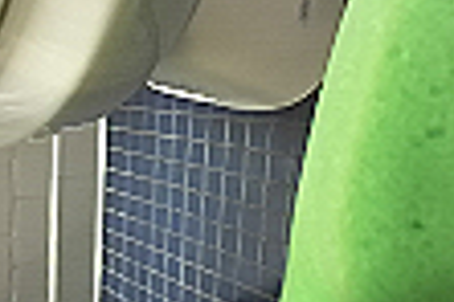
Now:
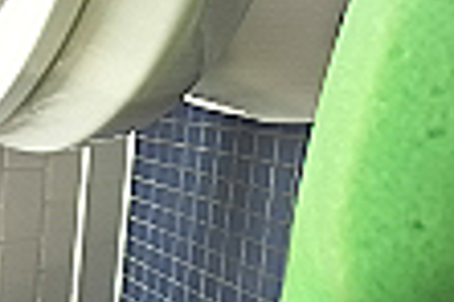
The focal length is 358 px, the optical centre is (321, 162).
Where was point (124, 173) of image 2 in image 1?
[97, 164]
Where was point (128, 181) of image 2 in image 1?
[102, 172]
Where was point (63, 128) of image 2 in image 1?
[10, 120]
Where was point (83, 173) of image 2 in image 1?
[54, 165]
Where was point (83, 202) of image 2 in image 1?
[55, 194]
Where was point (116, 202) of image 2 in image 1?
[91, 194]
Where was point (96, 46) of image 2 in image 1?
[31, 35]
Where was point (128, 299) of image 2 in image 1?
[109, 291]
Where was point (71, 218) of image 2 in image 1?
[43, 212]
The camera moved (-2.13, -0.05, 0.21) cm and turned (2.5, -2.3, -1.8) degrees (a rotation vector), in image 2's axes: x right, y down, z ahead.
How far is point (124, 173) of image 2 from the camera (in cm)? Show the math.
In image 1: (97, 164)
Lens distortion: small
With the camera's turn undone = (97, 164) rotated by (-2.5, 2.3, 1.8) degrees = (116, 173)
Shift in x = 116 - 124 = -8 px, too small to triangulate
Depth: about 89.4 cm
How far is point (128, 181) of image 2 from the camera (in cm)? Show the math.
In image 1: (102, 172)
Lens distortion: small
With the camera's turn undone = (102, 172) rotated by (-2.5, 2.3, 1.8) degrees = (120, 181)
Shift in x = 120 - 128 = -8 px, too small to triangulate
Depth: about 89.6 cm
